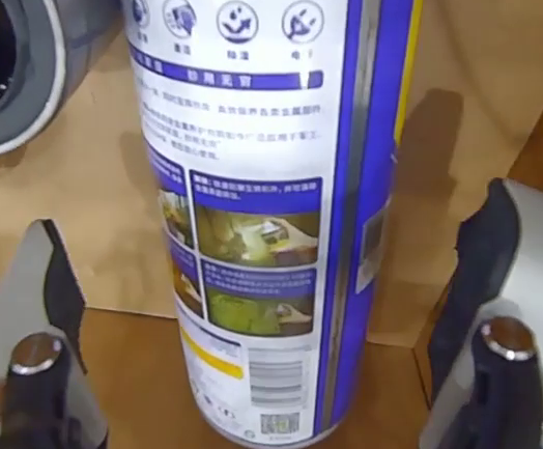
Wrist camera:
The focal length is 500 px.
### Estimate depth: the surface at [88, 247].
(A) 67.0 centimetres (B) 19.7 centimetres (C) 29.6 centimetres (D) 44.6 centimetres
(B)

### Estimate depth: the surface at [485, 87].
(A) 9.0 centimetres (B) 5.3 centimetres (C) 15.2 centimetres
(C)

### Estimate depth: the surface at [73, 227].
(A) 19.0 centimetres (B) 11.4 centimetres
(A)

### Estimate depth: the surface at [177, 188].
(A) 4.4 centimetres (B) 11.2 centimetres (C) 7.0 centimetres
(B)

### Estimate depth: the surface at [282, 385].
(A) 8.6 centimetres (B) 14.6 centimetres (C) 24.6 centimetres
(B)

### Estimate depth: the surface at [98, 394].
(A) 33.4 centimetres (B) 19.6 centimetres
(B)

